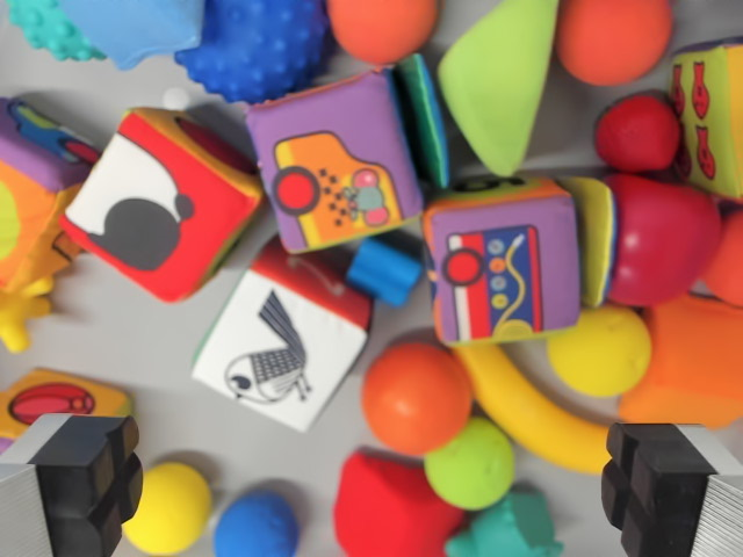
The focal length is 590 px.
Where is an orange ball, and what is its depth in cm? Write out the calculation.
Position in the image: (416, 397)
Edges: (377, 437), (455, 359)
Span in the image = √((455 - 377)² + (437 - 359)²) = 110 px
Actual span ≈ 7.1 cm
Distance from the camera = focal length × actual span / span in the image = 590 × 7.1 / 110 = 38.1 cm
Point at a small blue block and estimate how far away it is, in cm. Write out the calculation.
Position in the image: (383, 272)
Edges: (354, 256), (413, 287)
Span in the image = √((413 - 354)² + (287 - 256)²) = 67 px
Actual span ≈ 4.2 cm
Distance from the camera = focal length × actual span / span in the image = 590 × 4.2 / 67 = 37.0 cm
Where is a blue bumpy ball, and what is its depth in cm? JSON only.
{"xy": [261, 51], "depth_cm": 29.0}
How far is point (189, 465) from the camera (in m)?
0.454
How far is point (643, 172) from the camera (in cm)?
37.1
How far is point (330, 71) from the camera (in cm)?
36.1
